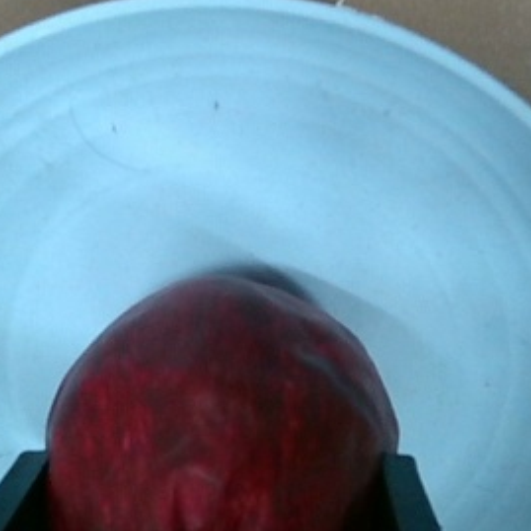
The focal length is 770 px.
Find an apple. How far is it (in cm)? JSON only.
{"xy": [224, 423], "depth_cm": 12.7}
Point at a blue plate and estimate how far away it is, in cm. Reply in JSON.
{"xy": [141, 143], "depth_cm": 17.5}
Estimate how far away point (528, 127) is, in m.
0.155
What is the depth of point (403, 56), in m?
0.155
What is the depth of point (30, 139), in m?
0.171
